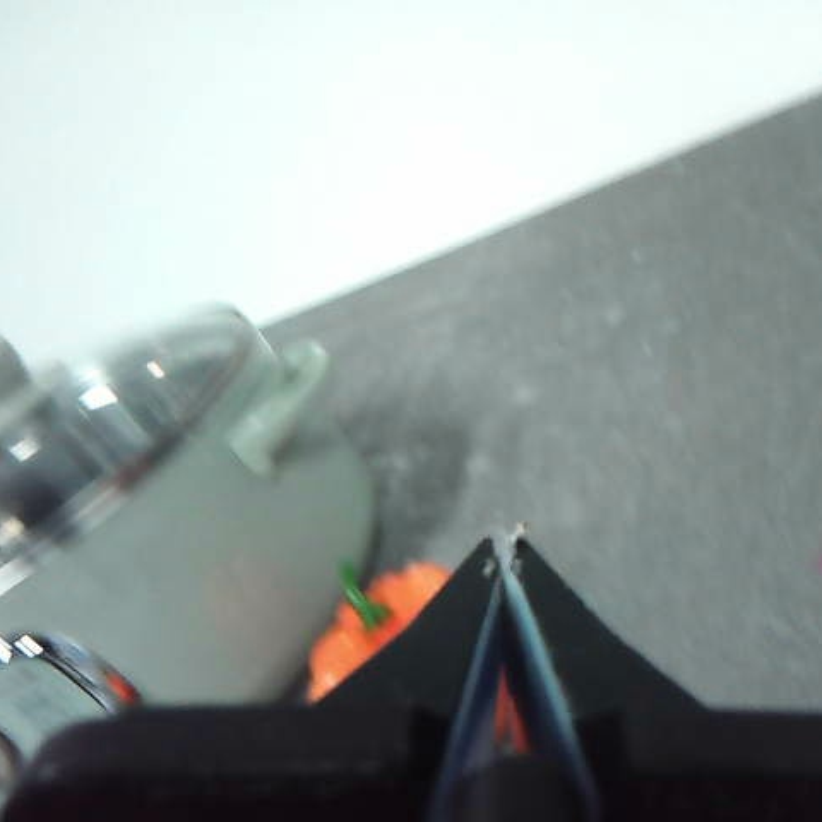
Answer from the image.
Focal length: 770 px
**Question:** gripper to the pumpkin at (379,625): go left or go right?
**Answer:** left

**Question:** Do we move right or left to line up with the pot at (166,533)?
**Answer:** left

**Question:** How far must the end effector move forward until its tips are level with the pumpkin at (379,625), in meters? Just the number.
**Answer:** 0.133

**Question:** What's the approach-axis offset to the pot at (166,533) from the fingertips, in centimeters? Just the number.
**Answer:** 15.6

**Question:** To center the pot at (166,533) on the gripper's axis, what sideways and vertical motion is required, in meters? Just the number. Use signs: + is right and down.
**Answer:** [-0.134, 0.086]

